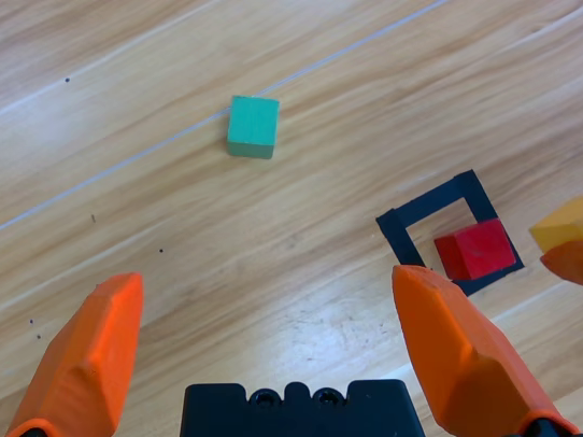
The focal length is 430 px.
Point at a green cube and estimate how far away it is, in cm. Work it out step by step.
Location: (254, 121)
Opposite edges: (250, 156), (256, 97)
Size in pixels = sqrt((256 - 250)**2 + (156 - 97)**2) = 59 px
Physical size ~ 4.9 cm
Depth = focal length * physical size / size in pixels = 430 * 4.9 / 59 = 35.7 cm
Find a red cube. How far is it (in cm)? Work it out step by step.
Location: (478, 250)
Opposite edges: (466, 227), (484, 274)
Size in pixels = sqrt((484 - 466)**2 + (274 - 227)**2) = 50 px
Physical size ~ 4.2 cm
Depth = focal length * physical size / size in pixels = 430 * 4.2 / 50 = 36.1 cm
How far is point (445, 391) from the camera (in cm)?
10.1
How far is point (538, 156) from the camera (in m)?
0.390
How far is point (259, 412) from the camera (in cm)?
7.5
